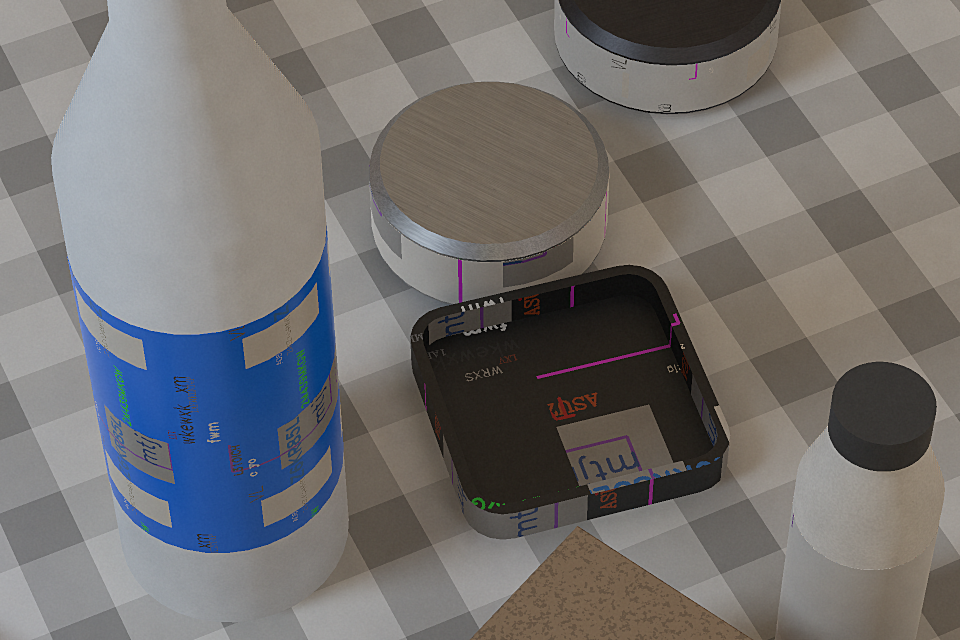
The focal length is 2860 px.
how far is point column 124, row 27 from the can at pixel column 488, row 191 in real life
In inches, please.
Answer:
10.5
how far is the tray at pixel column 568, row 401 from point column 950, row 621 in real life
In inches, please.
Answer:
5.9
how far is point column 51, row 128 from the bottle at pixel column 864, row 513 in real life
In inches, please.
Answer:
15.0
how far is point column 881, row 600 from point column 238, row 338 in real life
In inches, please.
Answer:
8.3
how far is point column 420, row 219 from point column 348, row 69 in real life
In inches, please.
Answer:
4.5
